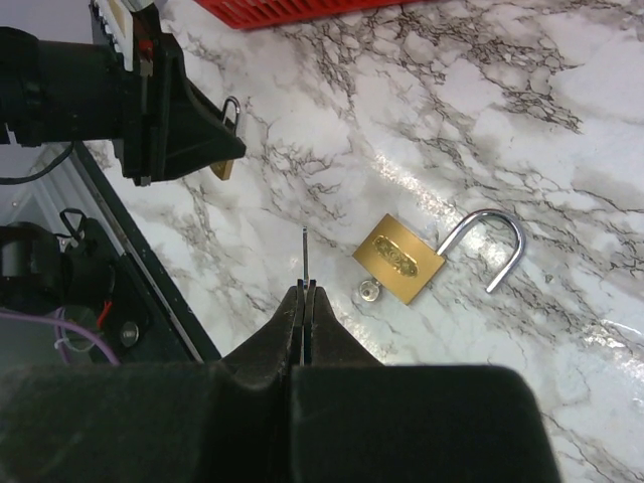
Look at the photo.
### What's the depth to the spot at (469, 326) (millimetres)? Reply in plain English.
I'd say 319 millimetres.

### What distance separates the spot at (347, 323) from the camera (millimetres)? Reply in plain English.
365 millimetres or so.

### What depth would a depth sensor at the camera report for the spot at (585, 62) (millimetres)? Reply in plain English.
314 millimetres from the camera.

